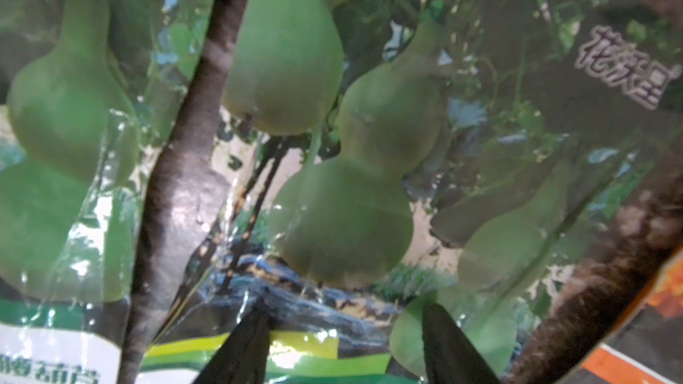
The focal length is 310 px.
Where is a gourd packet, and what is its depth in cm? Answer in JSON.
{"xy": [459, 95], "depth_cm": 7.7}
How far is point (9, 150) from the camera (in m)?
0.078
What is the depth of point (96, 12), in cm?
6.8
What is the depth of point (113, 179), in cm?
8.0
